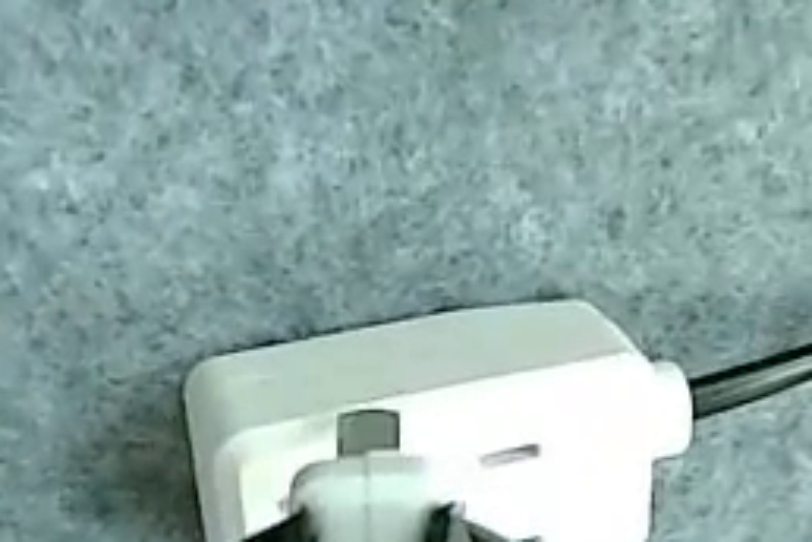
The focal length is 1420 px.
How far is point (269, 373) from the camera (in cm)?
15.3
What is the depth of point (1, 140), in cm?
13.9
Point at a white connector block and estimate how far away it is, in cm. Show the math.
Position in the image: (530, 408)
Edge pixels: (193, 439), (687, 439)
Size in the image = 687 - 193 = 494 px
Real size ≈ 5.5 cm
Depth = focal length * real size / size in the image = 1420 * 5.5 / 494 = 15.8 cm
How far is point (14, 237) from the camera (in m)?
0.144
